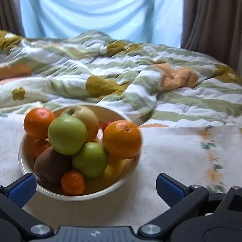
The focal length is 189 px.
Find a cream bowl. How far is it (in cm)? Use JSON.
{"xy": [117, 181], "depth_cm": 24.6}
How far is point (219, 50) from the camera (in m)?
1.040
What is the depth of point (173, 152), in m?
0.312
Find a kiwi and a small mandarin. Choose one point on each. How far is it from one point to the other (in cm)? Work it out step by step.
Kiwi: pixel (51, 166), depth ≈ 25.8 cm
Small mandarin: pixel (73, 182), depth ≈ 24.3 cm
Gap in the image plane ≈ 3.6 cm
Depth gap = 25.8 − 24.3 = 1.5 cm
Total distance = √(gap in the image plane² + depth gap²) = √(3.6² + 1.5²) = 3.9 cm
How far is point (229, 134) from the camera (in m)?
0.313
